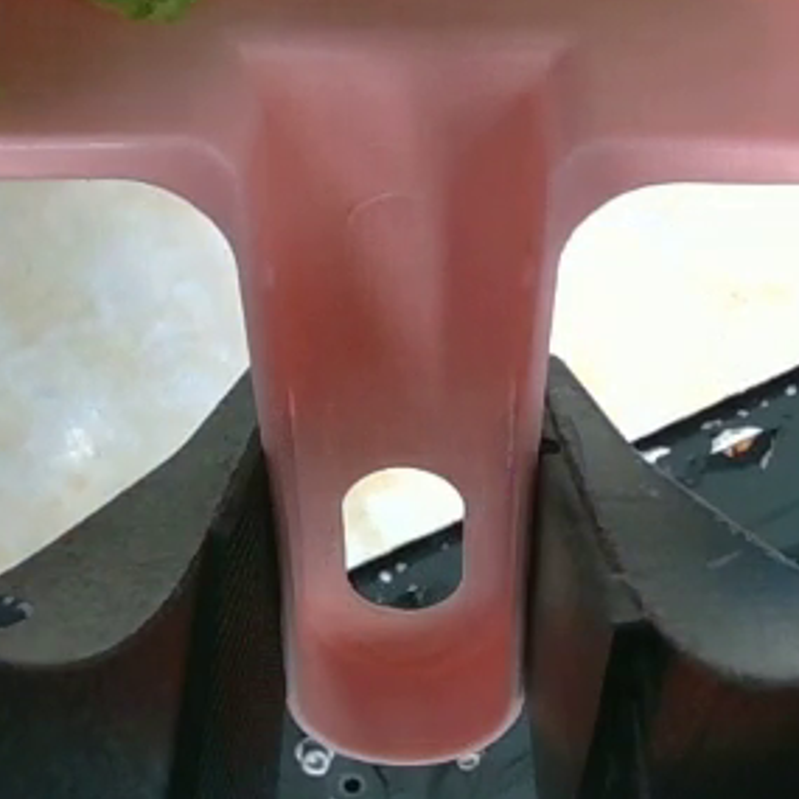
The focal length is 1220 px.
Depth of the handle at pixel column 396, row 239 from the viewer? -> 0.10 meters
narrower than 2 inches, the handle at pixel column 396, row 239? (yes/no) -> yes
